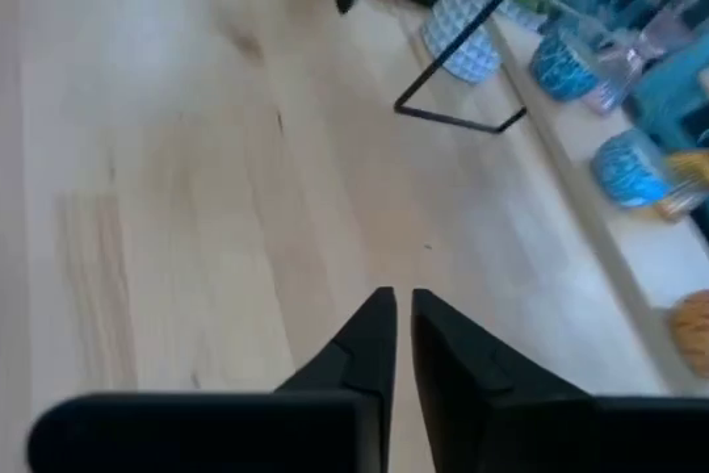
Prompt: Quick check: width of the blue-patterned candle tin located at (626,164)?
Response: 5.8 cm

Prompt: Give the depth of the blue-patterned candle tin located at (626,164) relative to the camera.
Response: 32.6 cm

